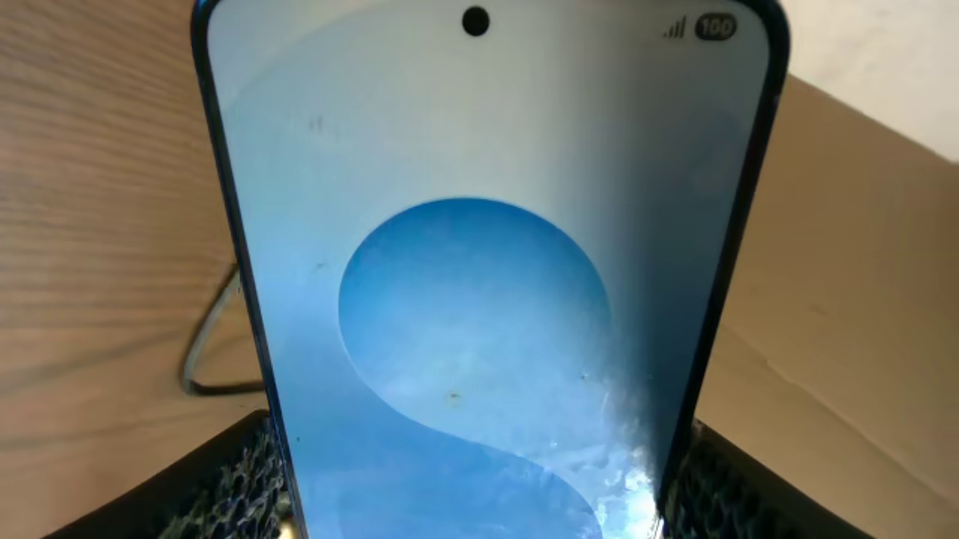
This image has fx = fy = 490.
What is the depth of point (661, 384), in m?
0.079
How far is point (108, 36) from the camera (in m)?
0.131
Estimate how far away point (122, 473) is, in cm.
27.5
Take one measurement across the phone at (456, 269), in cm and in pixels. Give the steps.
Real span ~ 7.3 cm
Edge pixels: (241, 269), (731, 269)
Span in the image = 731 - 241 = 490 px
